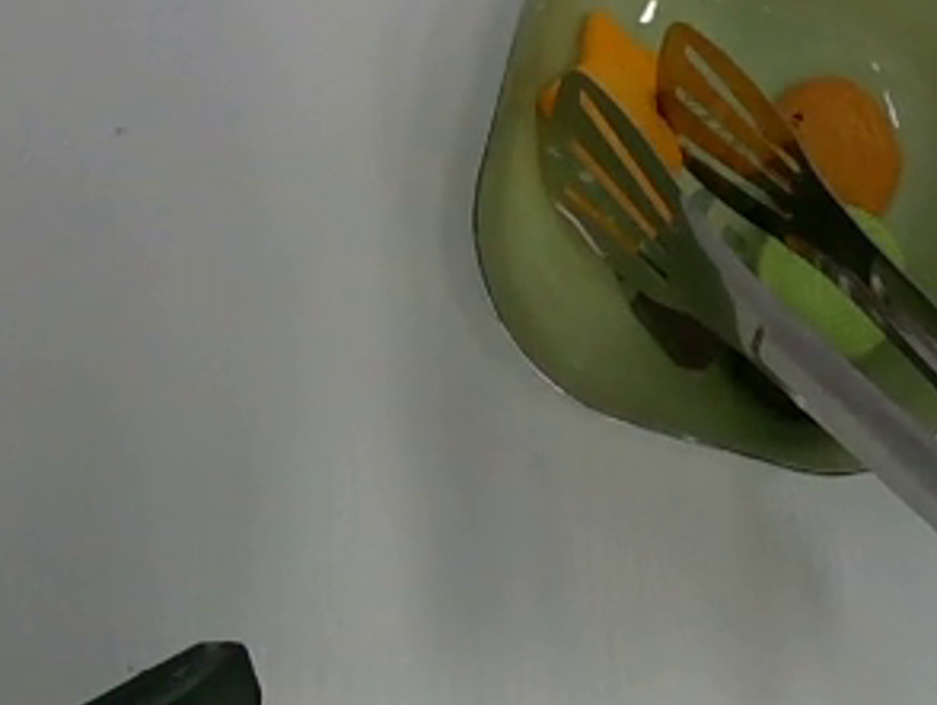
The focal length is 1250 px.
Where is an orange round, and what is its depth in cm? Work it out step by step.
Location: (846, 129)
Edges: (815, 80), (889, 203)
Size in pixels = √((889 − 815)² + (203 − 80)²) = 144 px
Physical size ≈ 4.0 cm
Distance = focal length × physical size ÷ size in pixels = 1250 × 4.0 ÷ 144 = 34.7 cm
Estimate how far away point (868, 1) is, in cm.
33.4
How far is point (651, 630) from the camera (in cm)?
33.4
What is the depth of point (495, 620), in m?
0.321
